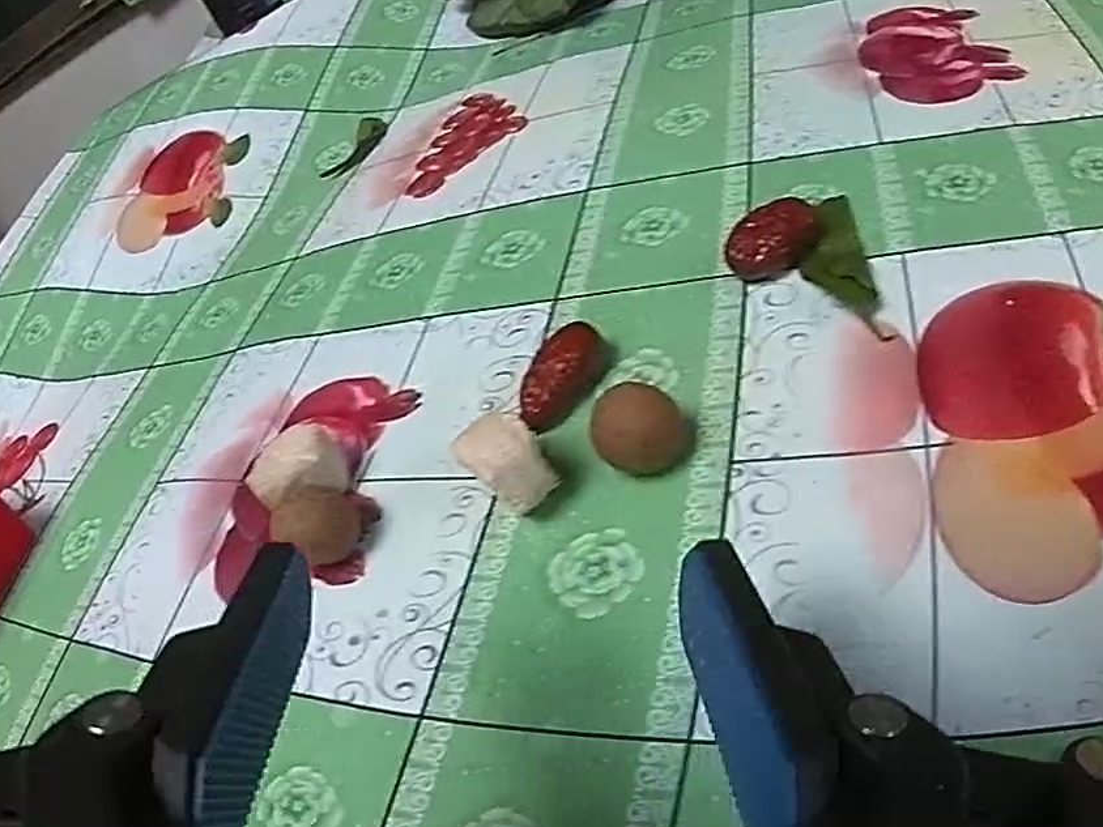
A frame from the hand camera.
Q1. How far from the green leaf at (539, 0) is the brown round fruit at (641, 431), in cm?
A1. 33.8

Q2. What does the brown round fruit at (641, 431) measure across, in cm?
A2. 2.4

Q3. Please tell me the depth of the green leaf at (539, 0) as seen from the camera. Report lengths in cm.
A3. 43.3

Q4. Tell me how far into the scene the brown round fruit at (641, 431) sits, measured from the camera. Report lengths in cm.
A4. 18.0

